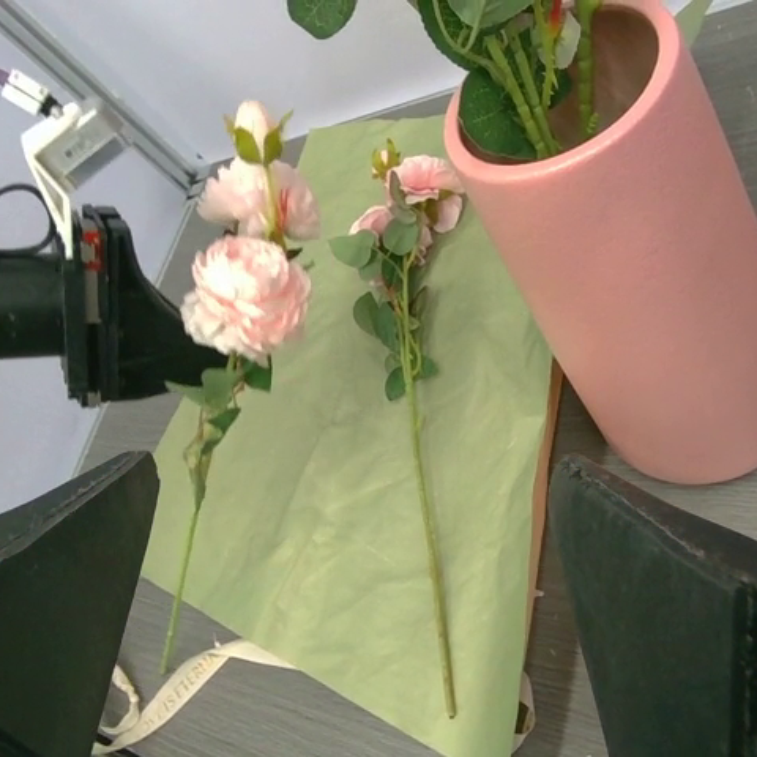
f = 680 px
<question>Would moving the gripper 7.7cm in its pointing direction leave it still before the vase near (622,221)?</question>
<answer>Yes</answer>
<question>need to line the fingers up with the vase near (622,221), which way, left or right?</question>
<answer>right</answer>
